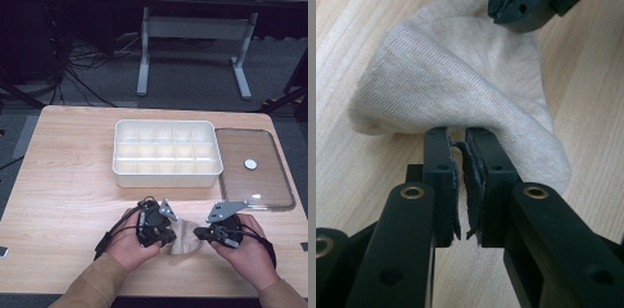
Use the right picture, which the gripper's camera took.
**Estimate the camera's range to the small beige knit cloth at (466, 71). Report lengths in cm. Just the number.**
8.7

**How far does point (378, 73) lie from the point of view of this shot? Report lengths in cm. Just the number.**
8.0

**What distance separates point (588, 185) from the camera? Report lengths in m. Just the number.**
0.151

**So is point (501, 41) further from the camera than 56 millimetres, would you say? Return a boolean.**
True

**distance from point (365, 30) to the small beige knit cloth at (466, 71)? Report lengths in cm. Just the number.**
8.8

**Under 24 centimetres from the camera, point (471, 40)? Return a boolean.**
True

